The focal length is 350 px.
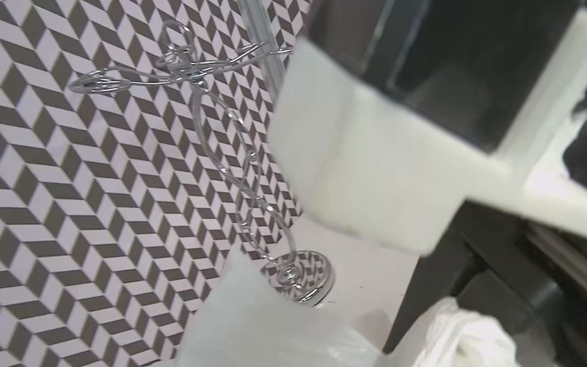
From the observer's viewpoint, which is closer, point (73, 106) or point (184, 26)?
point (73, 106)

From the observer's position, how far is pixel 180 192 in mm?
609

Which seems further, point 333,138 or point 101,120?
point 101,120

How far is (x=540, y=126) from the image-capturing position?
52 mm

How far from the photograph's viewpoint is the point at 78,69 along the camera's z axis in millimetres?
515

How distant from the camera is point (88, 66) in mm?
523

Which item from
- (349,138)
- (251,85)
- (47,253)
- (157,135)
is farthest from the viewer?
(251,85)

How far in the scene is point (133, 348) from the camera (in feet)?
1.769

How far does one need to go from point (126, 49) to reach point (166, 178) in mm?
157

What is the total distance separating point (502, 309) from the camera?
85 millimetres

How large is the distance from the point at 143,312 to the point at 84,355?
81 mm

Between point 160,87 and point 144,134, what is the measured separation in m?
0.069

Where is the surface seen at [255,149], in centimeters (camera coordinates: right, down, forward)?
(-6.2, -5.5, 73.0)

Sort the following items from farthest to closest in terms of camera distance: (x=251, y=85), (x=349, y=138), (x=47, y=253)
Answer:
(x=251, y=85) → (x=47, y=253) → (x=349, y=138)

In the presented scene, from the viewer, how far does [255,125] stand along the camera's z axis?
735 mm

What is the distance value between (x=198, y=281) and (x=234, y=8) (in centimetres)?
44.2

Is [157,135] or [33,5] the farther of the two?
[157,135]

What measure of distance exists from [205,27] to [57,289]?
16.24 inches

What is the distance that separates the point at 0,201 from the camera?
45.0 cm

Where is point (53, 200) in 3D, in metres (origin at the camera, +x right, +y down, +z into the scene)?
(-0.261, 0.026, 0.485)

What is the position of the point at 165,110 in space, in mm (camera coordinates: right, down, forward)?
(-172, -90, 597)

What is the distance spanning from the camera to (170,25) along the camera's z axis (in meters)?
0.614

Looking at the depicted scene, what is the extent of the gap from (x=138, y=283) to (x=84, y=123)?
200 millimetres
